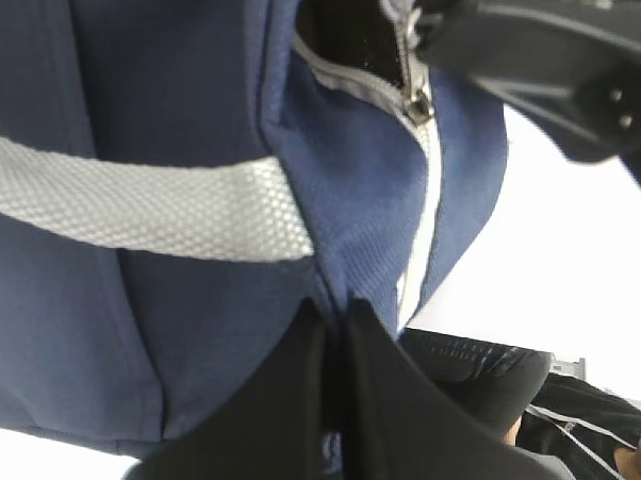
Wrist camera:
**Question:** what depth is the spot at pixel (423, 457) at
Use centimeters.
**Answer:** 6.2 cm.

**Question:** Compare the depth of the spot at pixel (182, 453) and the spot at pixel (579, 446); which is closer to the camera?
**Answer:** Pretty sure it's the spot at pixel (182, 453).

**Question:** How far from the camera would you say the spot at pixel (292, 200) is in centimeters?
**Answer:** 10.3 cm.

